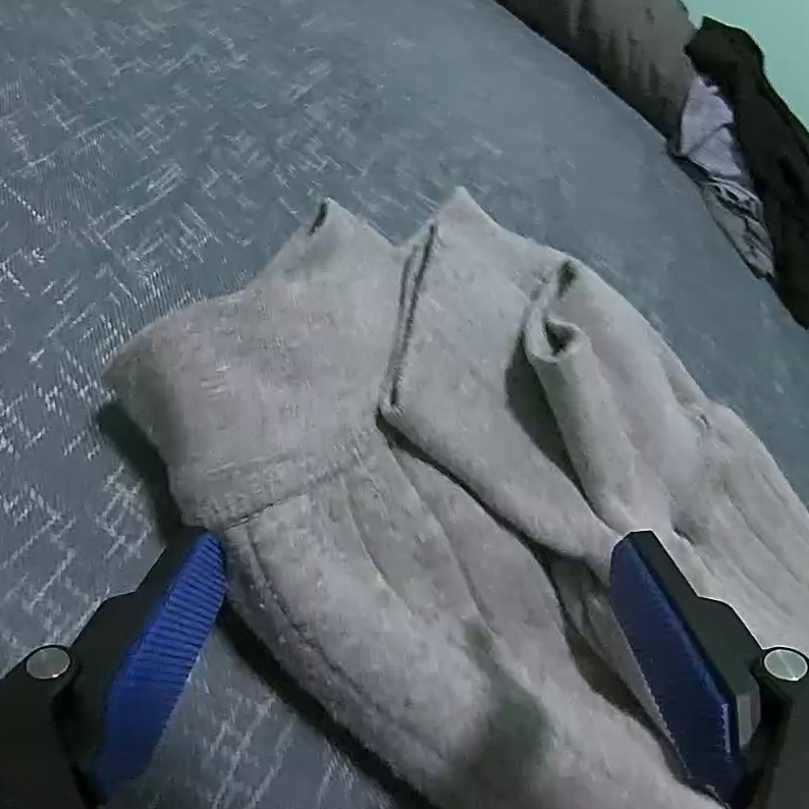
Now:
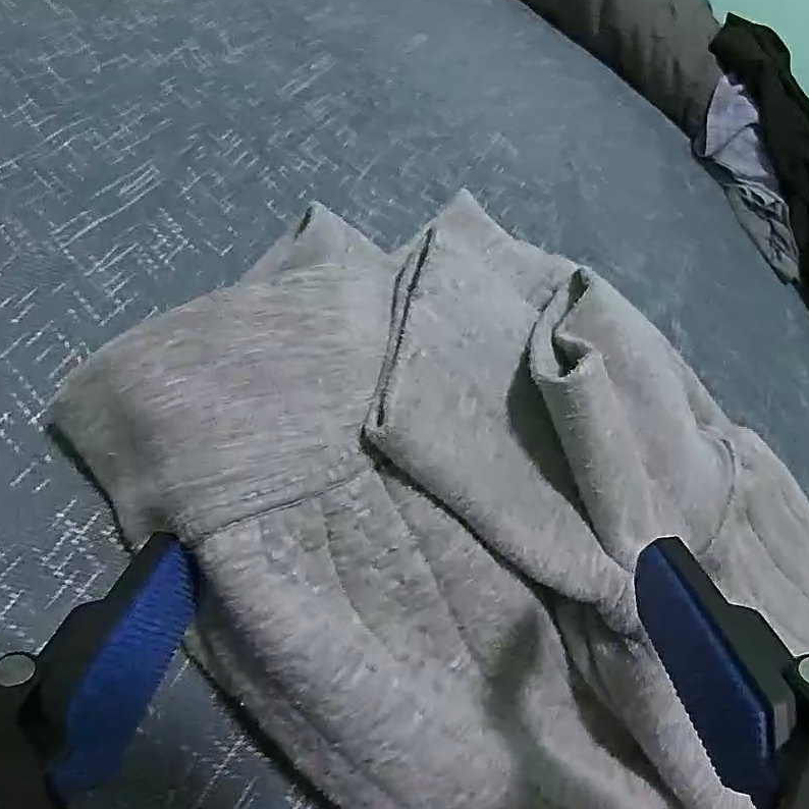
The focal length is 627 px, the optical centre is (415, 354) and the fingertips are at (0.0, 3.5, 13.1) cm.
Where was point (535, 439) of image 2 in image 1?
[530, 415]
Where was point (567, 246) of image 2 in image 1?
[551, 240]
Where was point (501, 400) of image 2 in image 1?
[499, 380]
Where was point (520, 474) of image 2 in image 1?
[517, 446]
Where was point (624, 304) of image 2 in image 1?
[608, 291]
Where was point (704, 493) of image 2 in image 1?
[684, 464]
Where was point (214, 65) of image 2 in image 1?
[221, 70]
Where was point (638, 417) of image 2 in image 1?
[622, 395]
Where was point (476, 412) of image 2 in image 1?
[476, 391]
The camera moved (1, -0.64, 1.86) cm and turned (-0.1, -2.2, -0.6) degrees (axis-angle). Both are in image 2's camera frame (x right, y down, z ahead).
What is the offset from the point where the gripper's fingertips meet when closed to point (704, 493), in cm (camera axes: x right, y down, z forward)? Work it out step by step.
Same point in image 1: (684, 464)
Lens distortion: too large to triangulate
Estimated depth ≈ 17.3 cm
Right of the camera ≈ 8.8 cm
Down from the camera ≈ 4.2 cm
Offset = (right, down, depth) - fingertips = (8.8, 4.2, 17.3) - (0.0, 3.5, 13.1) = (8.8, 0.7, 4.2) cm
Would closing now pinch that exact spot? no
